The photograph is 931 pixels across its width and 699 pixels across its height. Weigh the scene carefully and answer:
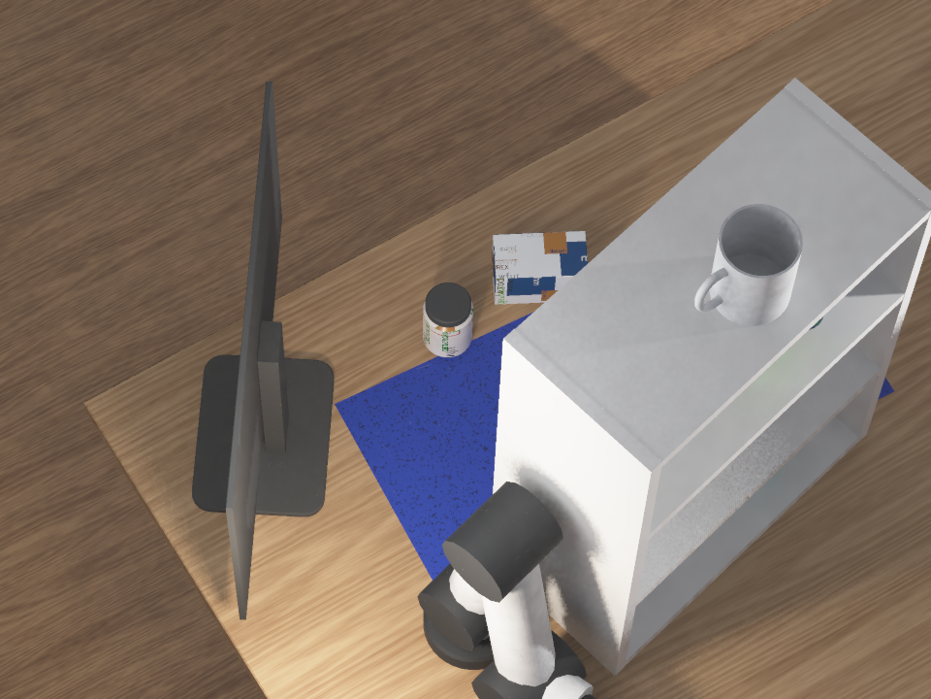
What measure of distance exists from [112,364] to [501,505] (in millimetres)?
1654

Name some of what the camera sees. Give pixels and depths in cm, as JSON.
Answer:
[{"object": "jar", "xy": [447, 319], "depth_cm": 402.3}, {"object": "box", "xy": [535, 264], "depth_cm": 409.2}]

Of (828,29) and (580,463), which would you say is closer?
(580,463)

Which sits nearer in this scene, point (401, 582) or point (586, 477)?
point (586, 477)

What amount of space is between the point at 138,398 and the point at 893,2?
1190 millimetres

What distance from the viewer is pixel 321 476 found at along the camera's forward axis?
158.43 inches

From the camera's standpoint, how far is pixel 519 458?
3646 millimetres

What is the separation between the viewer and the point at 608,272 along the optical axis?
3461mm

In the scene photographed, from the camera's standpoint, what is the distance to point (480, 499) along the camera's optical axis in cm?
402.5

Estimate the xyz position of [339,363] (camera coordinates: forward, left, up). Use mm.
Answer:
(4106, 164, -18)

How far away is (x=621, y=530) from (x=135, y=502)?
1644mm

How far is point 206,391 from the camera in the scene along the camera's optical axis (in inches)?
160.36

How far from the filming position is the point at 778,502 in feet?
13.16

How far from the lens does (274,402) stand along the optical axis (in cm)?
389.6

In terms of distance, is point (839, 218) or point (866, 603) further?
point (866, 603)

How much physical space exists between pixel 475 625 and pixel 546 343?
520mm

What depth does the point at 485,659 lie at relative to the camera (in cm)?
389.5

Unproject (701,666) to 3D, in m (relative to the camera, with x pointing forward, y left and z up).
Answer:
(3.931, -0.295, -0.396)
